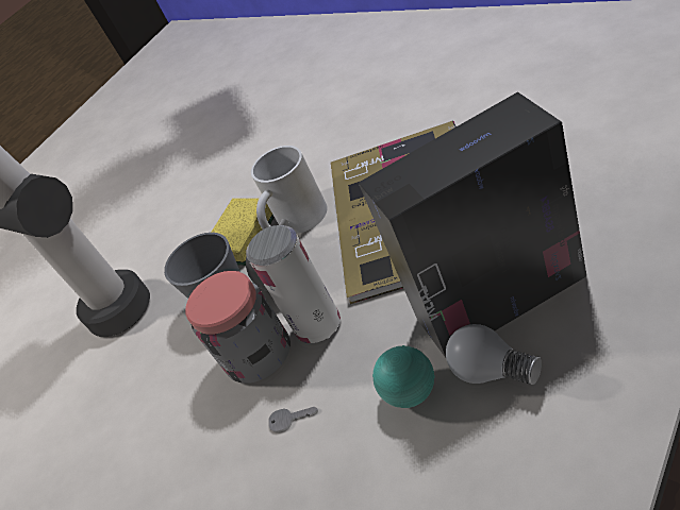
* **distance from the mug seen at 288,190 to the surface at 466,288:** 0.291 metres
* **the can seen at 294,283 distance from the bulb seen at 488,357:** 0.198 metres
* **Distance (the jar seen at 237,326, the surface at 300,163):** 0.240 metres
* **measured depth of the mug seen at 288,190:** 0.849 metres
